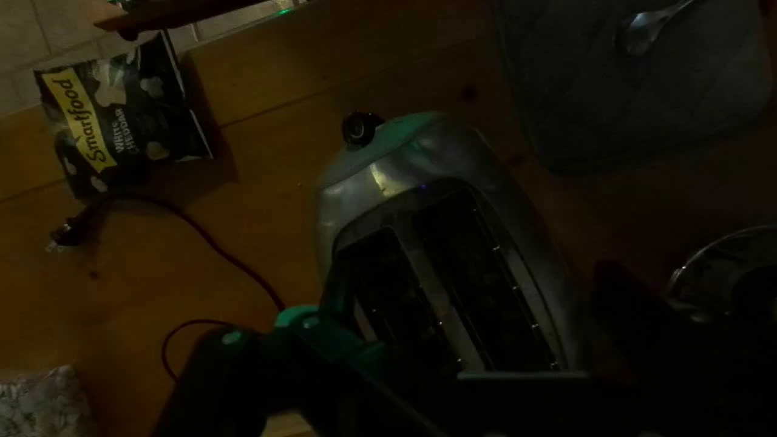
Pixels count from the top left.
**Question:** Can you tell whether the popcorn bag at pixel x=122, y=120 is broader than 70 mm?
1) No 2) Yes
**Answer:** 2

**Question:** Camera-wise, the dark knob or the popcorn bag at pixel x=122, y=120, which is closer?
1) the dark knob 2) the popcorn bag
**Answer:** 1

